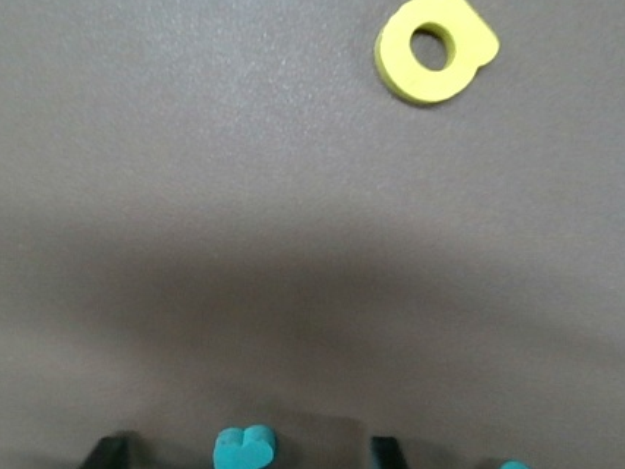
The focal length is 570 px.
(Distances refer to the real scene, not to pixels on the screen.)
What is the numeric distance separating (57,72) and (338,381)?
4.28 inches

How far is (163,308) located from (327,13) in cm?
8.6

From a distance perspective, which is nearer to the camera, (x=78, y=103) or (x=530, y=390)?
(x=78, y=103)

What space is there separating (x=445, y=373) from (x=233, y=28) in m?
0.107

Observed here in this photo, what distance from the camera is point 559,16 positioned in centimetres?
14.7

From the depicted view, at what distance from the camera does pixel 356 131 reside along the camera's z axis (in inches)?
5.77

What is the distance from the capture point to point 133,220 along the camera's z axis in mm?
145

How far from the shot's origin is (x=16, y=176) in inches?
5.55

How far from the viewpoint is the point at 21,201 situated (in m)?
0.142

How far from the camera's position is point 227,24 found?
0.140m

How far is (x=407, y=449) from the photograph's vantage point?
0.526 ft

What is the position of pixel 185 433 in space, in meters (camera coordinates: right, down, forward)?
(-0.035, 0.055, 0.154)

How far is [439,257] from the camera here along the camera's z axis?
0.502ft

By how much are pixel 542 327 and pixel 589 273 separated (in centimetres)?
1.9

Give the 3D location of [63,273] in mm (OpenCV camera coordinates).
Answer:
(-65, 10, 145)

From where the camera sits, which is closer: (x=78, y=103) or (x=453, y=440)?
(x=78, y=103)

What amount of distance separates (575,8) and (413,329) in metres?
0.092

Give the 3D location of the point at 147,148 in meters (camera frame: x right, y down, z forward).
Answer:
(-0.042, -0.022, 0.143)

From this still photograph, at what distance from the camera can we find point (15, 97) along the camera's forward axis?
0.138 metres

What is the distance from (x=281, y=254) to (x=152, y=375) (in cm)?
4.8
